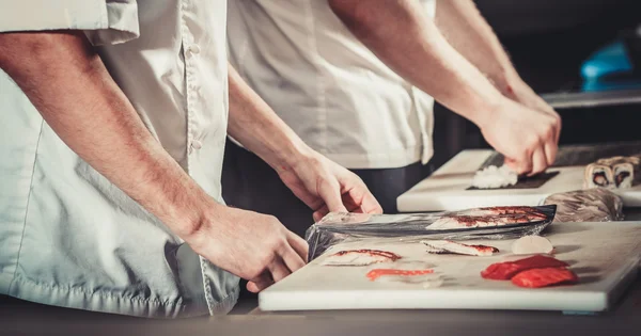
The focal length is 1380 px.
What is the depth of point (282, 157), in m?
1.774
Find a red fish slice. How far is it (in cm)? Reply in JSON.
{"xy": [519, 267], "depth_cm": 129.3}
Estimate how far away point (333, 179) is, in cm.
174.4
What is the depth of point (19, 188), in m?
1.511
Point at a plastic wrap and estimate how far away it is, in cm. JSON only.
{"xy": [412, 228], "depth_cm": 151.3}
